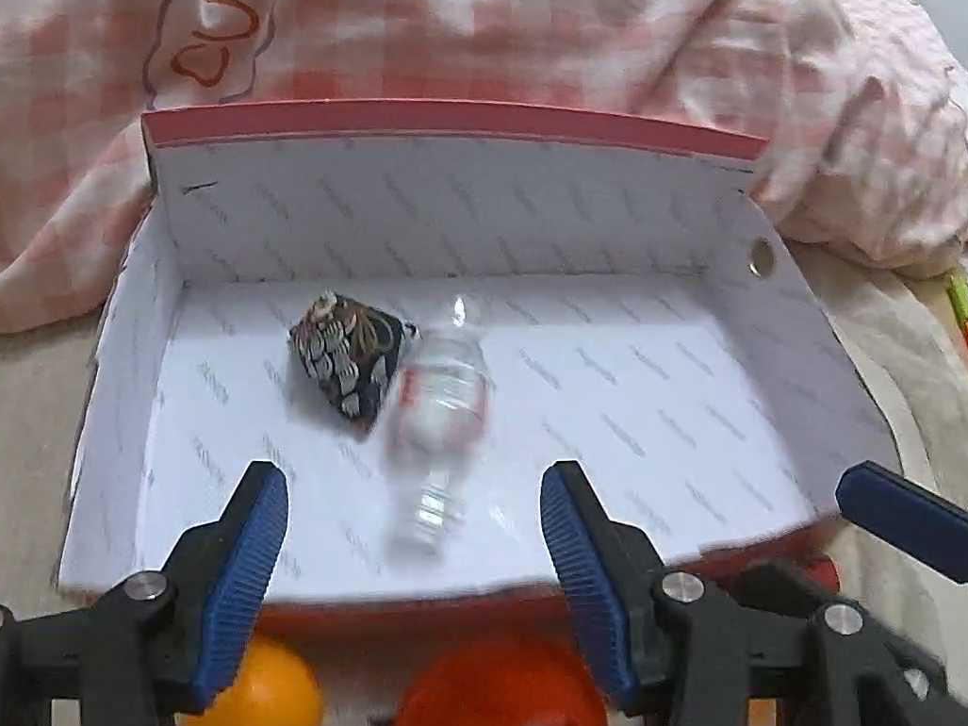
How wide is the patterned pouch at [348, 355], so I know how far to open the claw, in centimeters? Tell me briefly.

Best guess: 4.1 centimeters.

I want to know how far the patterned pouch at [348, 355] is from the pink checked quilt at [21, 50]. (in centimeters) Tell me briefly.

Straight line: 17.8 centimeters.

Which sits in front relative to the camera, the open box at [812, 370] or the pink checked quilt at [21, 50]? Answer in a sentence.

That would be the pink checked quilt.

